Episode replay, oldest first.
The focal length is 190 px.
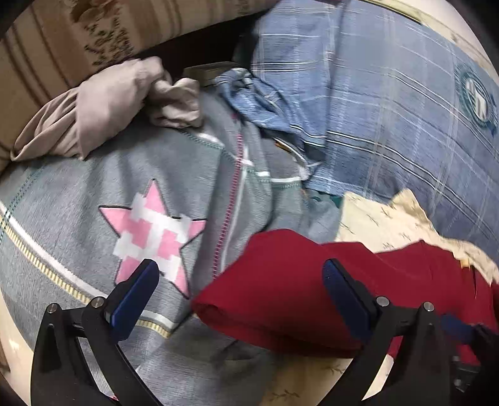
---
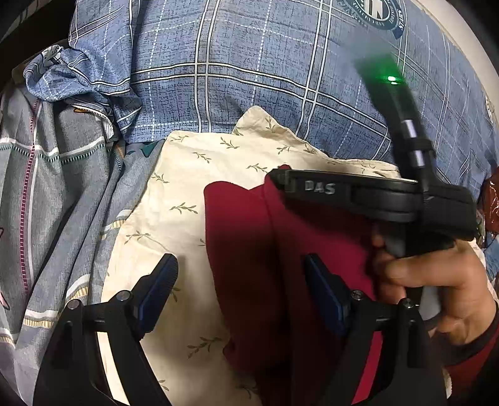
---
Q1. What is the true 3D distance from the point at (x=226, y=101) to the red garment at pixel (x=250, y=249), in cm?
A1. About 19.1 centimetres apart.

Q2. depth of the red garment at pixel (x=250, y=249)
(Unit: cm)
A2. Roughly 12.4 centimetres from the viewpoint.

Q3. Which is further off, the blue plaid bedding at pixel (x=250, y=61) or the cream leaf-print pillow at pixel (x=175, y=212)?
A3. The farther one is the blue plaid bedding.

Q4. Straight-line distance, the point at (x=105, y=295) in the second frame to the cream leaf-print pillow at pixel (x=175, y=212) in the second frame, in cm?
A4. Somewhere around 9.6 centimetres.

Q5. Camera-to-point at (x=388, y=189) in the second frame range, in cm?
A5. 6.8 centimetres or so.

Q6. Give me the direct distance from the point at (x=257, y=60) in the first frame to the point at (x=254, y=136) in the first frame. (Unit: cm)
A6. Just about 19.7 centimetres.

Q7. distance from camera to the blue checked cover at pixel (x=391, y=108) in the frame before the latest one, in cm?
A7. I'd say 23.2 centimetres.

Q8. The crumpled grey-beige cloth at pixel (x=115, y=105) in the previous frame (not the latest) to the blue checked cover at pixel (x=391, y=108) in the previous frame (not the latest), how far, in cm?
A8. Roughly 38.4 centimetres.

